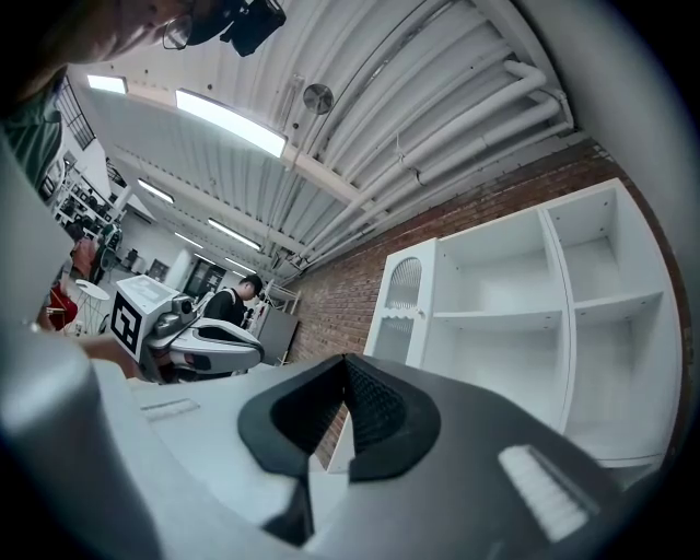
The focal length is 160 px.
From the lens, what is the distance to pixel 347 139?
49.26 inches

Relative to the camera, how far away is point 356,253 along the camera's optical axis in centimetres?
212.1

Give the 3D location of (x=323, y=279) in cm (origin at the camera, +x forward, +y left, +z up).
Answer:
(271.2, 42.0, -5.2)

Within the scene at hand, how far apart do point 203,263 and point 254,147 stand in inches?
209.40

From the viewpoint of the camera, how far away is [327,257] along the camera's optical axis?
2788 mm

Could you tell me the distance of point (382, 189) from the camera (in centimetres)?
123.4

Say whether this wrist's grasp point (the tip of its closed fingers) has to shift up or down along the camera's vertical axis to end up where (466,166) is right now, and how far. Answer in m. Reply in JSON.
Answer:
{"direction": "up", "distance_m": 0.780}

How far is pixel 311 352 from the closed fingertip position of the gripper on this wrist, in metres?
2.09

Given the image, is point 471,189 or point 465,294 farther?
point 471,189

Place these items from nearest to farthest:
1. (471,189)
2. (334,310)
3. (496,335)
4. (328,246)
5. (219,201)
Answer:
1. (496,335)
2. (471,189)
3. (334,310)
4. (328,246)
5. (219,201)

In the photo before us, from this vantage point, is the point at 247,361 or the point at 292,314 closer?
the point at 247,361

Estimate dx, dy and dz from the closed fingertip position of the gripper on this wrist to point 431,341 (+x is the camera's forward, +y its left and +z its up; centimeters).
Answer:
(41.8, -29.8, -17.8)

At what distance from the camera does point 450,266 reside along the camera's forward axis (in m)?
0.69

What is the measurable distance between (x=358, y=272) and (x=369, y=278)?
0.26 meters

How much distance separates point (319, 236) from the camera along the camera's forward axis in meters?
2.16

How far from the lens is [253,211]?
274.3 cm

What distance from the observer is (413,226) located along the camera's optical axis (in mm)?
1364

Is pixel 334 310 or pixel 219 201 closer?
pixel 334 310

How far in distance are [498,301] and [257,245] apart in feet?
12.39

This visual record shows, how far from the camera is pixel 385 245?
162.1 centimetres

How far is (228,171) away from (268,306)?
219.4 cm

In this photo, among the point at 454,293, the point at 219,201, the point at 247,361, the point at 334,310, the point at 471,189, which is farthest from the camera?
the point at 219,201

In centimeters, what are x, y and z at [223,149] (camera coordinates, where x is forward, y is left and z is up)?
(151.5, 161.6, 164.6)

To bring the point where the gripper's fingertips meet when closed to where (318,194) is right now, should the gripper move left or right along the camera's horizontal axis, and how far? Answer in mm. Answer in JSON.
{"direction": "left", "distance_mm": 380}

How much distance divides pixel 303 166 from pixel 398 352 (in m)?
1.74

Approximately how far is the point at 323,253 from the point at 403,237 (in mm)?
1465

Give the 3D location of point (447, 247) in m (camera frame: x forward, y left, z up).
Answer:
(0.680, -0.451, 0.130)
